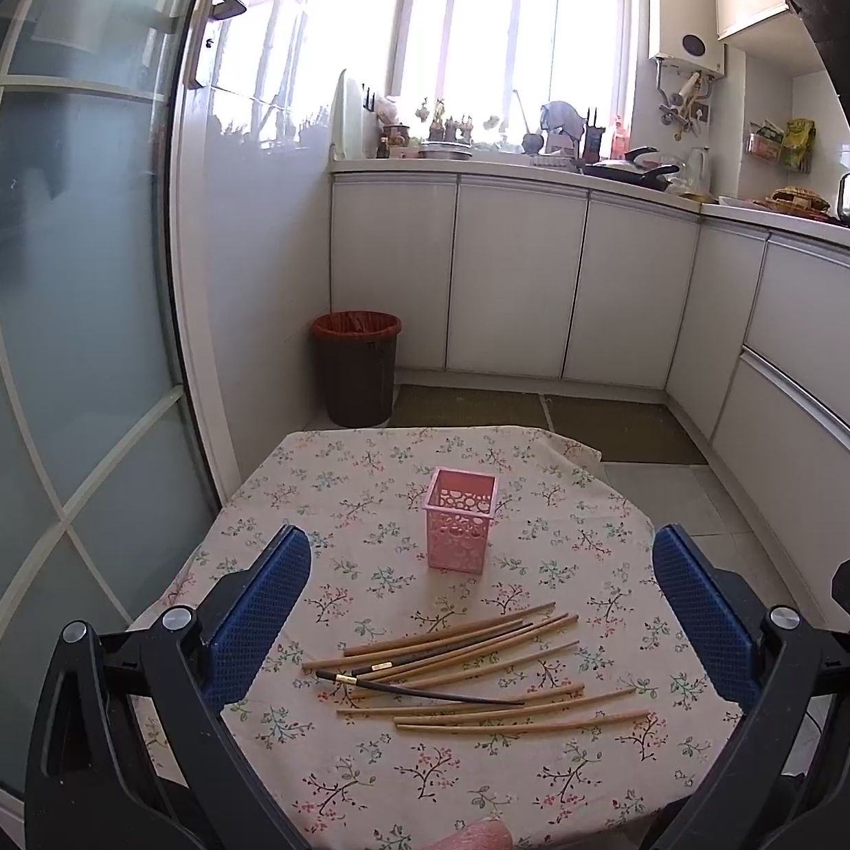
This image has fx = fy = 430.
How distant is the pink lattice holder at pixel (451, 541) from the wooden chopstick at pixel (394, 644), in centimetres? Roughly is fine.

13 cm

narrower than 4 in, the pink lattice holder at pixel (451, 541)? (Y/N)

Y.

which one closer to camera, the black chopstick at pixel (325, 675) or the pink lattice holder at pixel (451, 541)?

The black chopstick sits closer.

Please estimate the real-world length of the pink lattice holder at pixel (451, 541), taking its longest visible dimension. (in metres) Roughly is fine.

Best guess, 0.12 m.

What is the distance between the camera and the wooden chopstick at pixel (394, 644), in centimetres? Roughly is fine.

Estimated at 38 cm.

